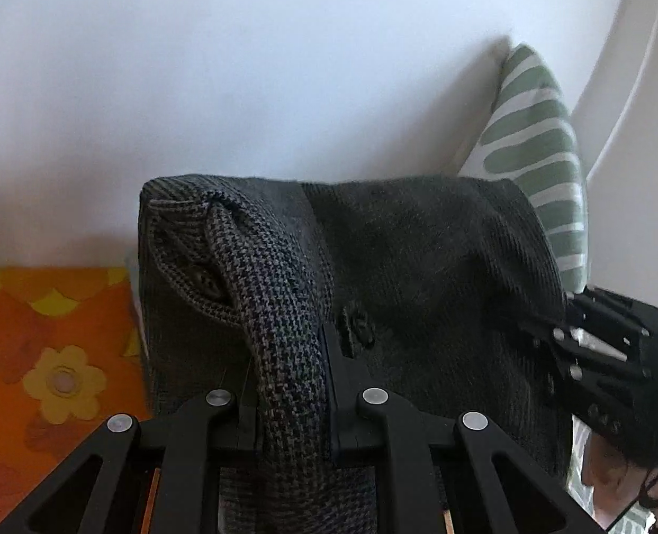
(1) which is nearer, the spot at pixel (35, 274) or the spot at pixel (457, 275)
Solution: The spot at pixel (457, 275)
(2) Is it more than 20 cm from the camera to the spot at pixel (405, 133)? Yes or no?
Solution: Yes
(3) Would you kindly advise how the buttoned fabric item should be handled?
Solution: Grip it gently by a thick fold of cloth, and avoid pulling on the buttons.
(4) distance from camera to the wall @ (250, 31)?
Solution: 18.5 cm
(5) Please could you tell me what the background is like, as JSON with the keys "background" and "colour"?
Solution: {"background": "plain wall", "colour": "pale grey-white"}
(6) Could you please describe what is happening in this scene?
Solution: Black gripper jaws are around a dark grey, textured piece of cloth with buttons, and another black gripper is at its right side. Behind it are a green and white striped cushion and an orange fabric with a yellow flower. A plain, pale wall fills the background.
